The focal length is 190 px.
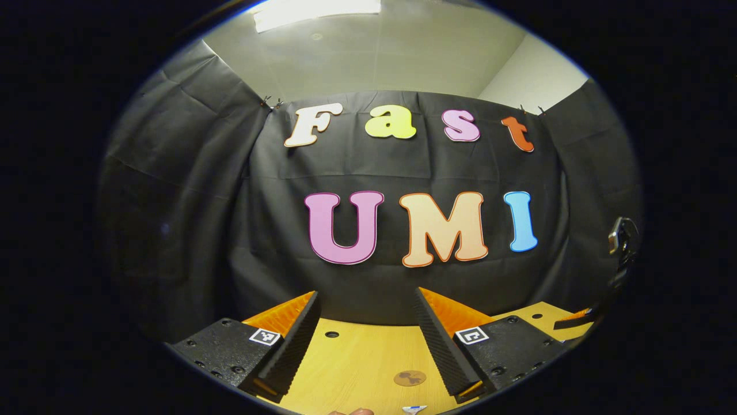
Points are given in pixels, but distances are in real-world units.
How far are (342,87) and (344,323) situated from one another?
8.526 feet

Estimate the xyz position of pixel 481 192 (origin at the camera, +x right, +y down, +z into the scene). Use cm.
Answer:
(46.7, -8.2, 66.8)

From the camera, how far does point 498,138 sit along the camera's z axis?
716mm

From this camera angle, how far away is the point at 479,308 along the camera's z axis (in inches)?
22.45

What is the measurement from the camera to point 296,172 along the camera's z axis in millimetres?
765

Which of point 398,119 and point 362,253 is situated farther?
point 398,119

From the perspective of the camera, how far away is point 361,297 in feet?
2.101

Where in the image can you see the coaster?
[410, 378]

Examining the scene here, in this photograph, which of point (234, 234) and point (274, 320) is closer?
point (274, 320)

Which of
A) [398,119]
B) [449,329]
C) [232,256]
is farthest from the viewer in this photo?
[398,119]

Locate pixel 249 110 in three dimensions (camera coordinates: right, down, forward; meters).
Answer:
(-0.706, -0.663, 0.754)

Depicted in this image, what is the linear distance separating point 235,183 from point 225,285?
0.545 metres

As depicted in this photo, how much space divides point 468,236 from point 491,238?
0.111 metres

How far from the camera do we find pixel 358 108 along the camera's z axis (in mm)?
881

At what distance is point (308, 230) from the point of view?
68.6 cm

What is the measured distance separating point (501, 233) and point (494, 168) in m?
0.338

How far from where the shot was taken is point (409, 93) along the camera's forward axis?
2.914 ft

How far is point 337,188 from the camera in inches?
28.46
